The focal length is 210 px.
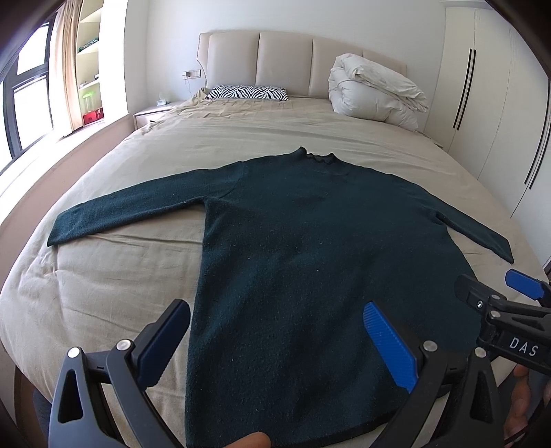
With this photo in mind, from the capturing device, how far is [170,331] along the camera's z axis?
0.08 metres

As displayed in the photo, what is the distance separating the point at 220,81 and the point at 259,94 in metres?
0.53

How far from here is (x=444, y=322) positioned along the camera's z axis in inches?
8.12

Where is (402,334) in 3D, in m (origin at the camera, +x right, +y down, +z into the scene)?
(0.054, 0.041, 0.072)

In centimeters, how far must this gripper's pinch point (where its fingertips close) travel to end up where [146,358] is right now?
8.7

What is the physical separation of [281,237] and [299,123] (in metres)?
0.73

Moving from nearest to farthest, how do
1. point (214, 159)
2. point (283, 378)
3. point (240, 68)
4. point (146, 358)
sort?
1. point (146, 358)
2. point (283, 378)
3. point (214, 159)
4. point (240, 68)

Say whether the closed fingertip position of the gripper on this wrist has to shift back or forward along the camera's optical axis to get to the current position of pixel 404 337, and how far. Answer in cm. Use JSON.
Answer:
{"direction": "back", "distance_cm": 6.1}

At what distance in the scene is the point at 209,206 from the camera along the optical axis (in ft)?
1.10

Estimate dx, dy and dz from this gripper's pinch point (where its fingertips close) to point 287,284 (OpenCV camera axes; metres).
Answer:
(0.014, 0.020, 0.120)

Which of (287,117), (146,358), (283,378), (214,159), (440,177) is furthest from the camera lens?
(287,117)

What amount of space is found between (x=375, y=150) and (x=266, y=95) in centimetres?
109.4

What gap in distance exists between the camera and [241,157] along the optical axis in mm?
504

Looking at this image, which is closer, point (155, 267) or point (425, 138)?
point (155, 267)

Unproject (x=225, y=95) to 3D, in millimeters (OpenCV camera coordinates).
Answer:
(-395, -1117, 1350)

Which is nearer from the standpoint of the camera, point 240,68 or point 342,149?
point 342,149

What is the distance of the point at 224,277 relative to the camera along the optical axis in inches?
9.88

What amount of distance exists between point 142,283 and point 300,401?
0.23m

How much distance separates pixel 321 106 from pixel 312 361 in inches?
62.69

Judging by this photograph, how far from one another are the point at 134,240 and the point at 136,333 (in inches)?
6.11

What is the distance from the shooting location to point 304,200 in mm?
375

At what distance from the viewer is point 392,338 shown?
2.92 inches

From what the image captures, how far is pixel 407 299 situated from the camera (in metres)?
0.24

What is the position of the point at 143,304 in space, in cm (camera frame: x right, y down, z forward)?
(-16.0, 7.9, 20.9)

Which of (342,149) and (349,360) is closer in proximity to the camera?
(349,360)

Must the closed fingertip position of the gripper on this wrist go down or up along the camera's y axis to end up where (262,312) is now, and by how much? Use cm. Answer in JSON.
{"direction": "down", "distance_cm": 4.6}

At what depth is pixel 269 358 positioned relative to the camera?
0.19 meters
